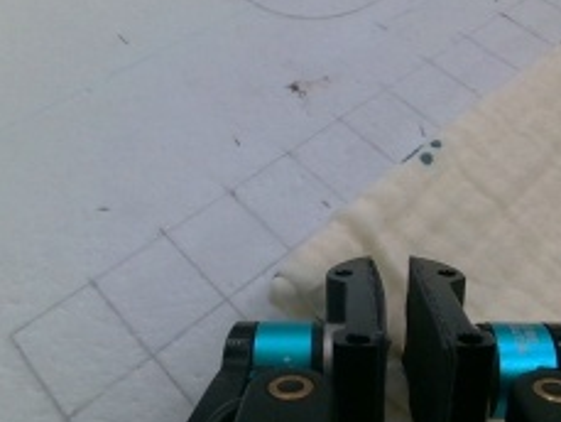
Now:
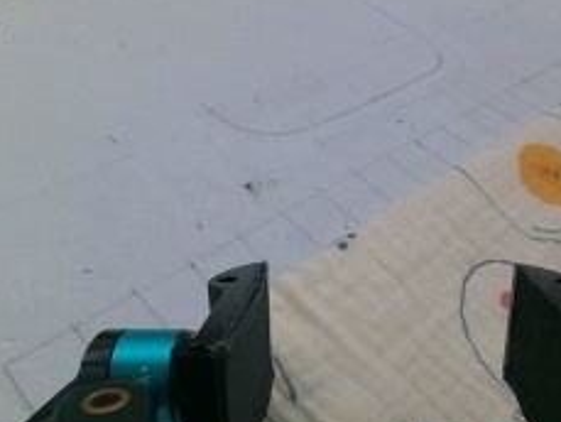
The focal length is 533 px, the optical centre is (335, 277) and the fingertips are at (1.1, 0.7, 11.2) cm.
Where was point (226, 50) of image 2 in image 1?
out of view
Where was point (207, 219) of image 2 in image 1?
[245, 133]
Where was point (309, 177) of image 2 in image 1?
[371, 71]
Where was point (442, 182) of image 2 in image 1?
[548, 65]
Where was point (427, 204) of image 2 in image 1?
[531, 96]
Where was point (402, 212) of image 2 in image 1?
[500, 108]
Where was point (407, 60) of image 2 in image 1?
out of view
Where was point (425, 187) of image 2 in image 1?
[524, 73]
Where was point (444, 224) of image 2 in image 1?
[555, 122]
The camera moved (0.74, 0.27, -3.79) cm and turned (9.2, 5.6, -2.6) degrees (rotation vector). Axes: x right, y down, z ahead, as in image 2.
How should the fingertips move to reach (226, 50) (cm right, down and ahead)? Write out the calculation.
In image 1: out of view, so can't triangulate
Estimated depth ≈ 26.2 cm
Right of the camera = (x − centre x) × depth ÷ focal length = (226 − 335) × 26.2 ÷ 533 = -5.4 cm
Down from the camera = (y − centre y) × depth ÷ focal length = (50 − 277) × 26.2 ÷ 533 = -11.2 cm
Offset = (right, down, depth) − fingertips = (-5.4, -11.2, 26.2) − (1.1, 0.7, 11.2) = (-6.5, -11.9, 15.0) cm
Would the fingertips close on that exact spot? no
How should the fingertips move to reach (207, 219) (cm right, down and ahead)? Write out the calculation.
In image 1: (245, 133)
Lens distortion: small
Corrected for the turn = (245, 133) rotated by (-9.2, -5.6, 2.6) degrees = (199, 215)
Disparity in x = 199 − 207 = -8 px, too small to triangulate
Estimated depth ≈ 18.7 cm
Right of the camera = (x − centre x) × depth ÷ focal length = (207 − 335) × 18.7 ÷ 533 = -4.5 cm
Down from the camera = (y − centre y) × depth ÷ focal length = (219 − 277) × 18.7 ÷ 533 = -2.0 cm
Offset = (right, down, depth) − fingertips = (-4.5, -2.0, 18.7) − (1.1, 0.7, 11.2) = (-5.6, -2.7, 7.5) cm
Would the fingertips close on that exact spot? no
